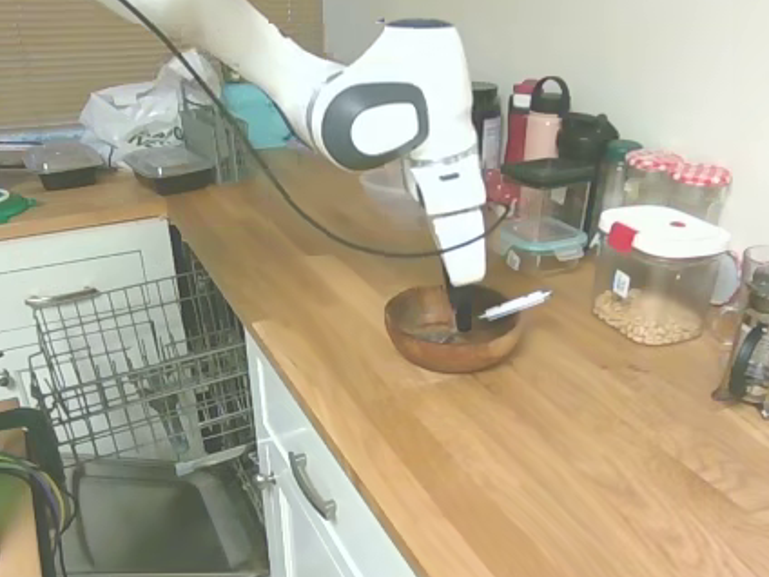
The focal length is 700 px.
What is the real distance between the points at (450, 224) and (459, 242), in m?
0.021
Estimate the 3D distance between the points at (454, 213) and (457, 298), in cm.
12.1
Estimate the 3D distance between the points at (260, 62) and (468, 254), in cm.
29.5
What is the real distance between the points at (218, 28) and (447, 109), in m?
0.235
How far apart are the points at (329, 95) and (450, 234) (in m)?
0.183
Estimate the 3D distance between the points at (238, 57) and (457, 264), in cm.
30.8
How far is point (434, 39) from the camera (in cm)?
68.4
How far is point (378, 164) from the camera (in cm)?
70.6
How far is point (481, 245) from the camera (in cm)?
73.3
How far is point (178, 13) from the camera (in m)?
0.590
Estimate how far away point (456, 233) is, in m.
0.727
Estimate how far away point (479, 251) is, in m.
0.735
